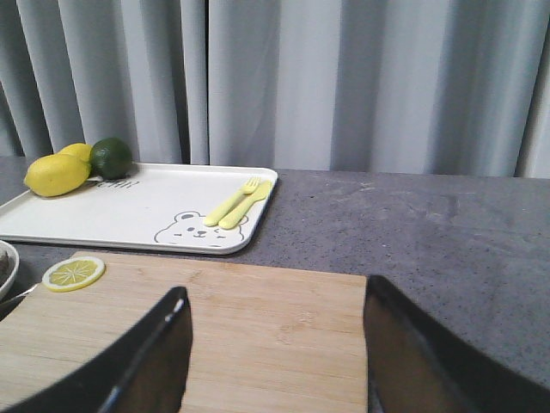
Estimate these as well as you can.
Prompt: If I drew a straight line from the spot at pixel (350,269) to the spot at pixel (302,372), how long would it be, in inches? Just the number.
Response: 6.7

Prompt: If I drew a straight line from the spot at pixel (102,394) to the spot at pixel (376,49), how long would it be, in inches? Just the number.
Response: 27.4

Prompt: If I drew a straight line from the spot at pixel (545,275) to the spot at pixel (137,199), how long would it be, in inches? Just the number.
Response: 21.1

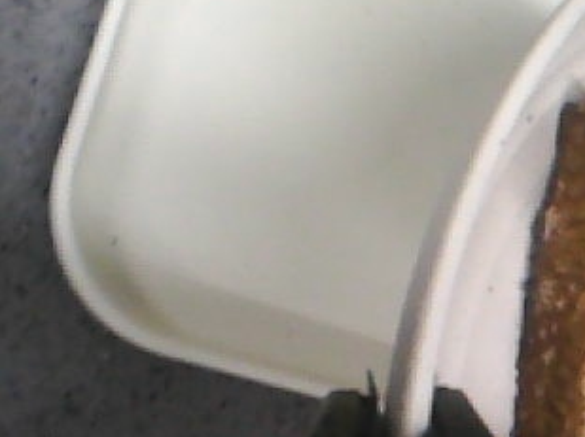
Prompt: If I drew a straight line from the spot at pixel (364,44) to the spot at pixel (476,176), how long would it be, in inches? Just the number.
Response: 6.0

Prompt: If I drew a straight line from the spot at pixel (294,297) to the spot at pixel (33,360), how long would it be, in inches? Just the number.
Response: 2.7

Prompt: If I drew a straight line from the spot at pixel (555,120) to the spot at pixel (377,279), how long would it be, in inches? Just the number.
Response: 4.0

